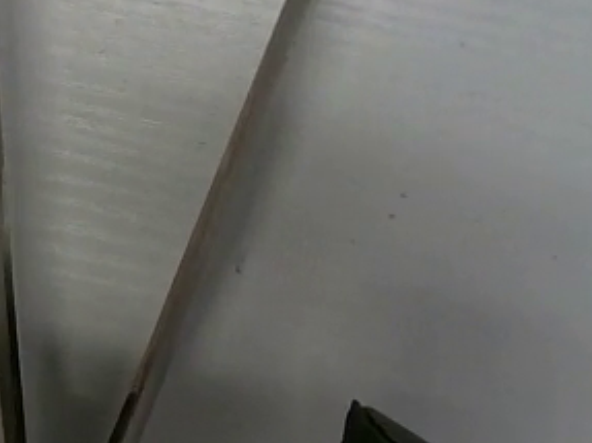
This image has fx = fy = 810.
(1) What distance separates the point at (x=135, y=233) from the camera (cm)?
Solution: Estimated at 17 cm.
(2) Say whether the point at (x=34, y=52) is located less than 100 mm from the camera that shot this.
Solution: No.
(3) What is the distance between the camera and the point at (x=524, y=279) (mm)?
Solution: 178 mm or so.
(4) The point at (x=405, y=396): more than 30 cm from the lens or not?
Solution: No.
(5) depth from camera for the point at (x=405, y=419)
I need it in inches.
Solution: 7 in, roughly.
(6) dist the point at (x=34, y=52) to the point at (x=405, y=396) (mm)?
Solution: Around 108 mm.
